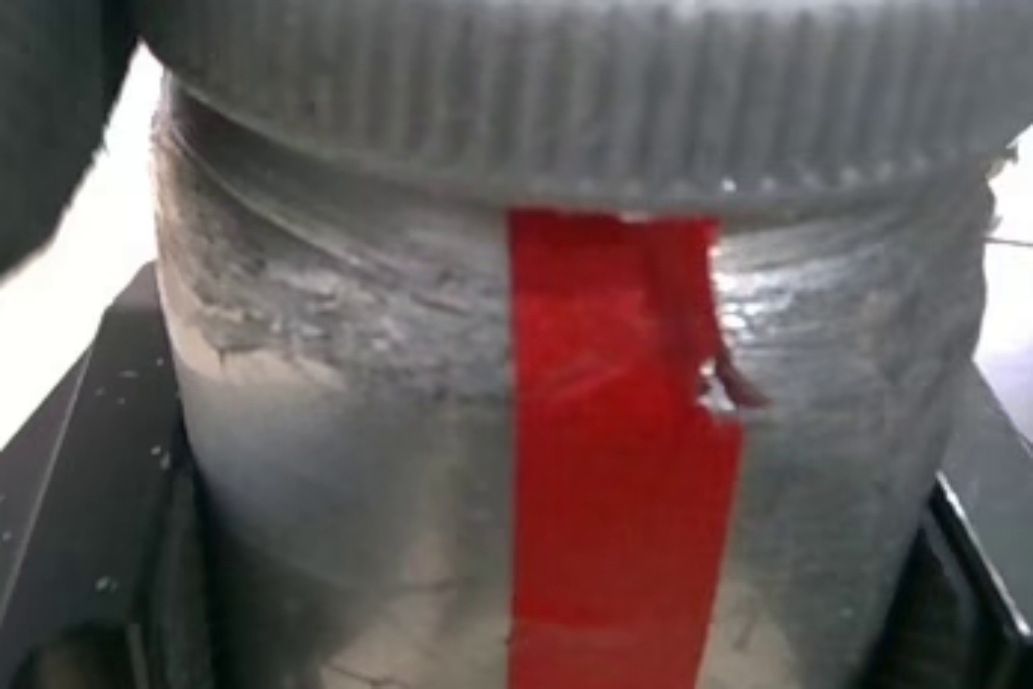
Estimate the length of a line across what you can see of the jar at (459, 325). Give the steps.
True size: about 4.2 cm
Edge pixels: (170, 325), (978, 325)
Size in the image = 978 - 170 = 808 px
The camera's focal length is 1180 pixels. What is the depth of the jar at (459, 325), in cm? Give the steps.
Depth = focal length * true size / size in the image = 1180 * 4.2 / 808 = 6.1 cm
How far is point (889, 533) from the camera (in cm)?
6.1
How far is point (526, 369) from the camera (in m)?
0.053
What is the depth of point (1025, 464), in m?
0.066
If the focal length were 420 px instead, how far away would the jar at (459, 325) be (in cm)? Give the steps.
Depth = focal length * true size / size in the image = 420 * 4.2 / 808 = 2.2 cm
